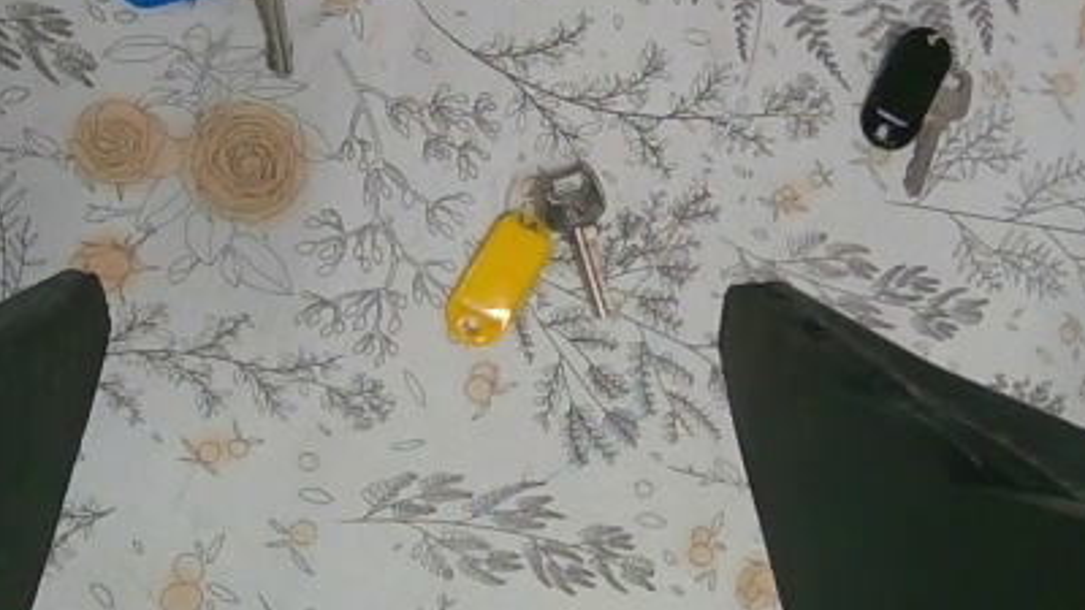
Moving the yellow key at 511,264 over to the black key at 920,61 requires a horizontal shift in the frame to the right.
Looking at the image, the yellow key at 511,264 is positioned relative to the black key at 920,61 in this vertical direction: down.
